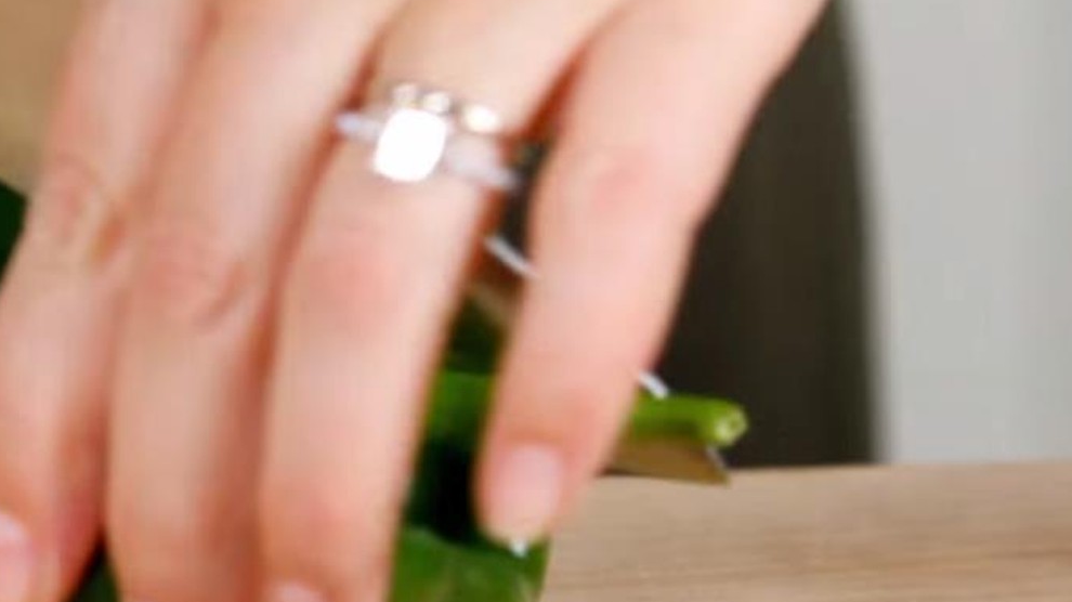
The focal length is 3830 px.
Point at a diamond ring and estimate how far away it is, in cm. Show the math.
Pixel: (430, 138)
Endpoints: (339, 114), (519, 177)
Span in the image = √((519 − 339)² + (177 − 114)²) = 191 px
Actual span ≈ 1.9 cm
Distance from the camera = focal length × actual span / span in the image = 3830 × 1.9 / 191 = 38.1 cm
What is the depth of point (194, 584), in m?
0.396
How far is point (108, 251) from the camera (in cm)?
40.0
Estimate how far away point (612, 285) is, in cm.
38.1
